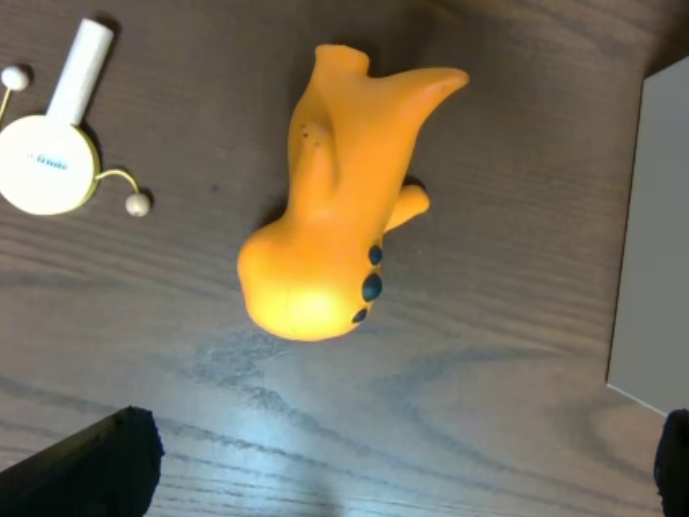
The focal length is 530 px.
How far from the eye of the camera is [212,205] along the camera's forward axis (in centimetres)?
29.6

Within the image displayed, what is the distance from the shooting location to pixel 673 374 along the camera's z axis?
0.778ft

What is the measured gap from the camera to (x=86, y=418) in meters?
0.30

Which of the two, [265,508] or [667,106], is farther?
[265,508]

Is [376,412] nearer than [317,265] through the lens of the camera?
No

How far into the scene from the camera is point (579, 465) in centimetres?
30.7

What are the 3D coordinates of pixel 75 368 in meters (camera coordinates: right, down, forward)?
(-0.142, 0.058, 0.298)

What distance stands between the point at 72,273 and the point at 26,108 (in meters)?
0.09

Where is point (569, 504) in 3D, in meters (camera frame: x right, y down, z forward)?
(0.137, 0.150, 0.308)

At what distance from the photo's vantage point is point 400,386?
30.3 cm

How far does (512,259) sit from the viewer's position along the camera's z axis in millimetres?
301

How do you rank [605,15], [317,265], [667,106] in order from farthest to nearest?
[605,15]
[667,106]
[317,265]

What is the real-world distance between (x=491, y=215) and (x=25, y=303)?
0.26 meters

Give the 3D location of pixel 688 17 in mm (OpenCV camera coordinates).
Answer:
(210, -148, 298)

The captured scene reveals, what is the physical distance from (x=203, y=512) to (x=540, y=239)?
0.25 metres

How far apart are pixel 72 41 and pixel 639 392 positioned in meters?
0.35

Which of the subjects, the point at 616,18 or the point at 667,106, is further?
the point at 616,18

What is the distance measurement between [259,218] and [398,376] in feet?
0.39

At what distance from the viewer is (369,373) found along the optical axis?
302 mm

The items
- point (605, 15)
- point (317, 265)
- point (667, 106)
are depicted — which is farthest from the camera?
point (605, 15)

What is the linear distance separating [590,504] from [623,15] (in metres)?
0.30

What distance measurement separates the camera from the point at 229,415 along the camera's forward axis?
0.988ft

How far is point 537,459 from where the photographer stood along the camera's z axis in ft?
1.00
